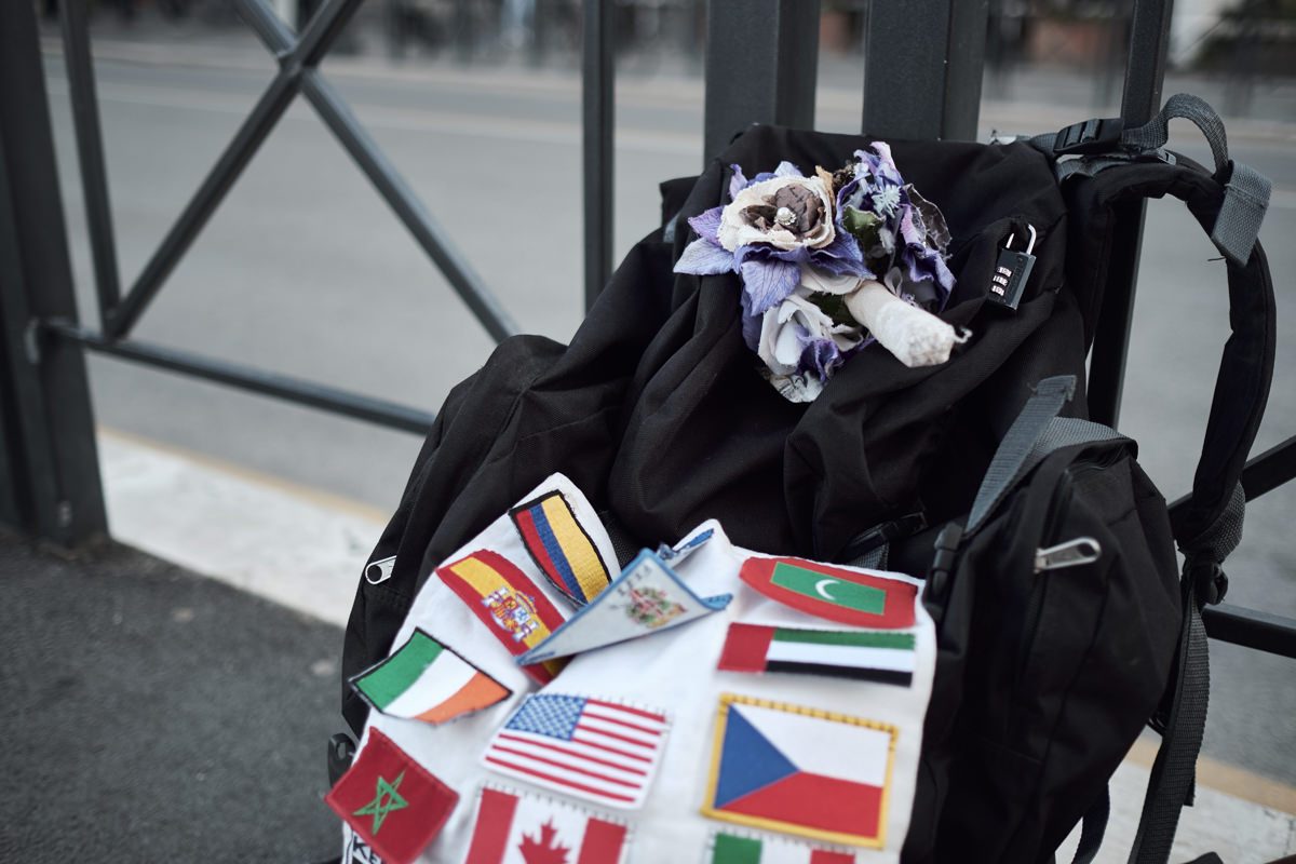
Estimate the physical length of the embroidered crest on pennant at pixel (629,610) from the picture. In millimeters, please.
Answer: around 105mm
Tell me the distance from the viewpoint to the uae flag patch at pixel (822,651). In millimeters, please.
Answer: around 782mm
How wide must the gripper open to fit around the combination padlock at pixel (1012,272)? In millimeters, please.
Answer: around 19mm
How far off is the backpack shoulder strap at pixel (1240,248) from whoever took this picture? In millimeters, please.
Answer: around 868mm
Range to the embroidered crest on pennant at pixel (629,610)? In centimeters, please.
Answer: around 80.6cm
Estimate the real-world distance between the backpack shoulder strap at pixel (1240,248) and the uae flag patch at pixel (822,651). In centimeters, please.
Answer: around 30.6cm
